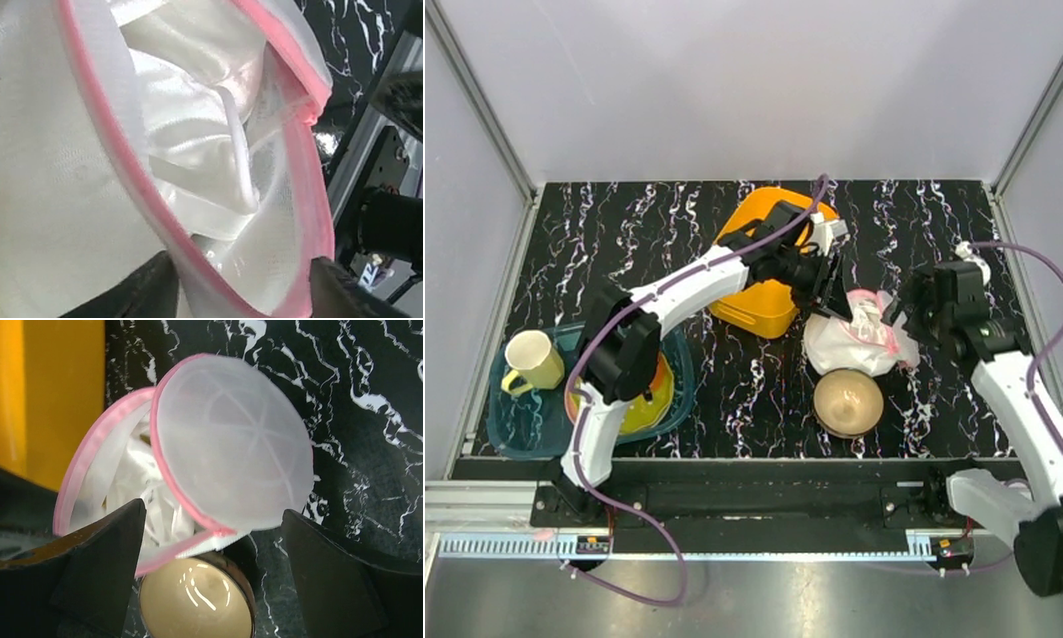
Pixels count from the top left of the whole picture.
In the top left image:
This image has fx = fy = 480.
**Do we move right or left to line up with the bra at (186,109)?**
left

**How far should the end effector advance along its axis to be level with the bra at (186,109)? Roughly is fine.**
8 cm

